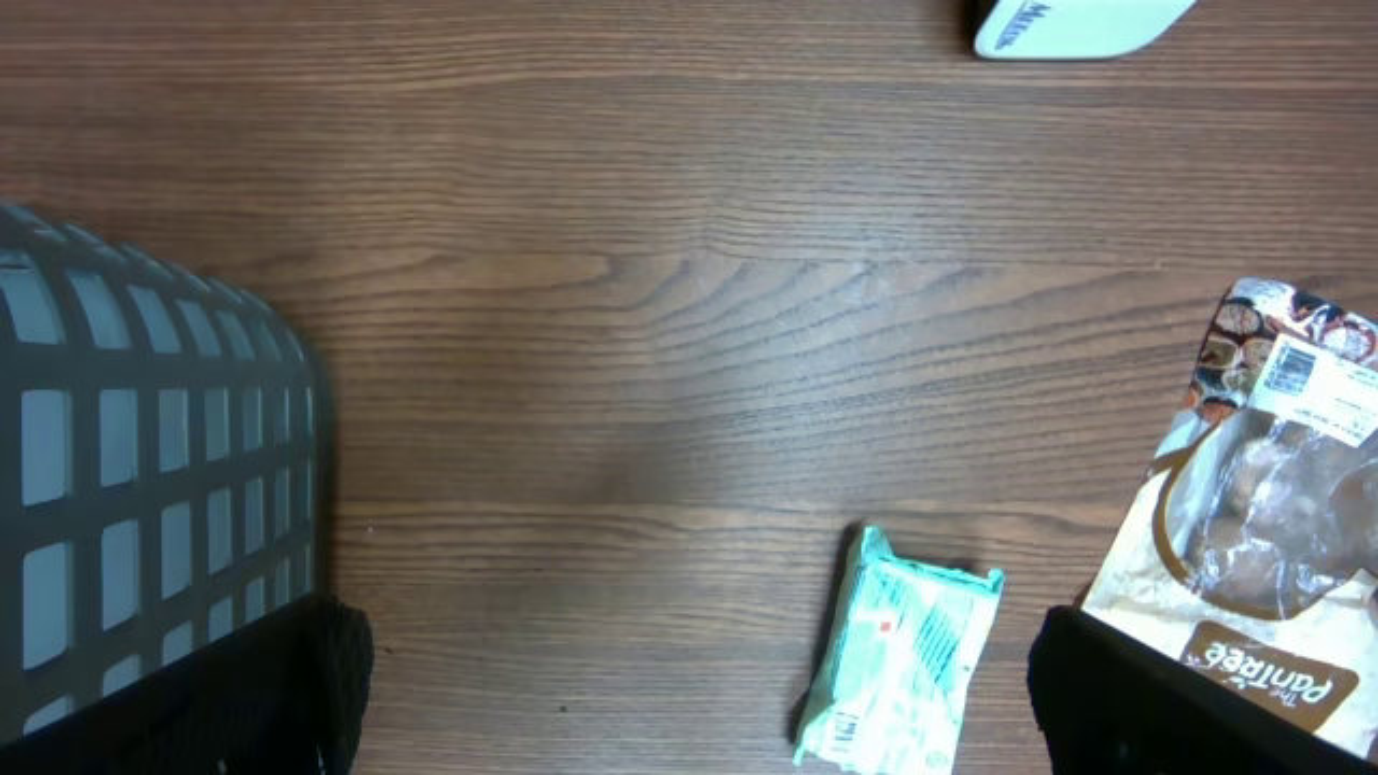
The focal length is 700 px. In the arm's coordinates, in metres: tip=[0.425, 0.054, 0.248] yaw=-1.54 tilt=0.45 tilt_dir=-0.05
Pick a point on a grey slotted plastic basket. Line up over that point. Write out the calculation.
Grey slotted plastic basket: pixel (160, 375)
Where the gripper would land: (668, 454)
Offset right in the image ≈ -0.144 m
Offset up in the image ≈ 0.036 m
Image right, in the arm's axes = (cos(yaw), sin(yaw)) = (cos(-1.54), sin(-1.54)) = (0.031, -1.000)
Image up, in the arm's axes = (-sin(yaw), cos(yaw)) = (1.000, 0.031)
Move = offset right × image right + offset up × image up = -0.144 × (0.031, -1.000) + 0.036 × (1.000, 0.031) = (0.032, 0.145) m
Target = tip + move = (0.425, 0.054) + (0.032, 0.145) = (0.457, 0.199) m
Distance to move = √(0.032² + 0.145²) = 0.148 m
Lined up already (within 0.02 m)? 0.148 ≥ 0.02, so no
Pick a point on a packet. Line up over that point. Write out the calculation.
Packet: pixel (916, 610)
Where the gripper would land: (668, 454)
Offset right in the image ≈ 0.115 m
Offset up in the image ≈ -0.069 m
Image right, in the arm's axes = (cos(yaw), sin(yaw)) = (cos(-1.54), sin(-1.54)) = (0.031, -1.000)
Image up, in the arm's axes = (-sin(yaw), cos(yaw)) = (1.000, 0.031)
Move = offset right × image right + offset up × image up = 0.115 × (0.031, -1.000) + (-0.069) × (1.000, 0.031) = (-0.065, -0.117) m
Target = tip + move = (0.425, 0.054) + (-0.065, -0.117) = (0.360, -0.063) m
Distance to move = √((-0.065)² + (-0.117)²) = 0.134 m
Lined up already (within 0.02 m)? 0.134 ≥ 0.02, so no
